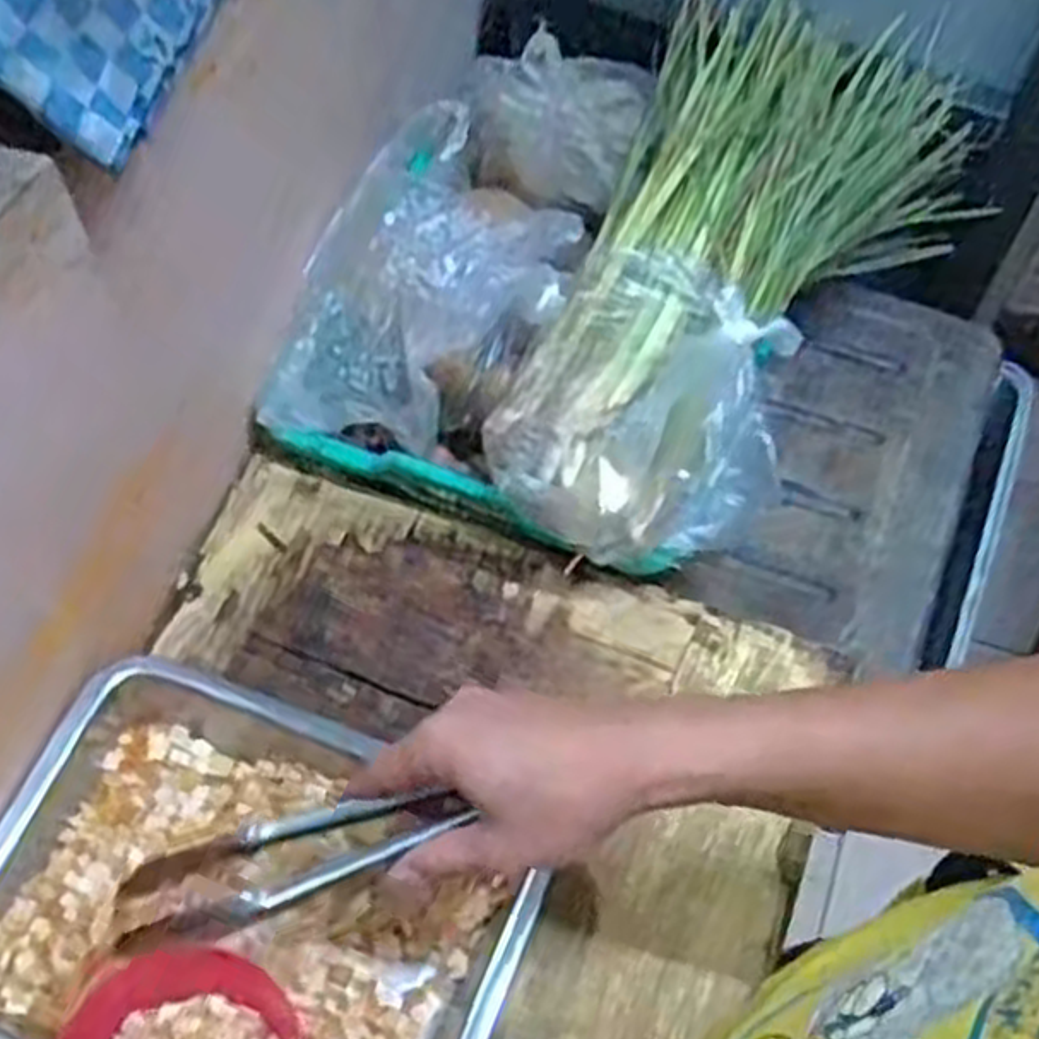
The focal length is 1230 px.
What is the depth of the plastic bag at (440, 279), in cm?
85.1
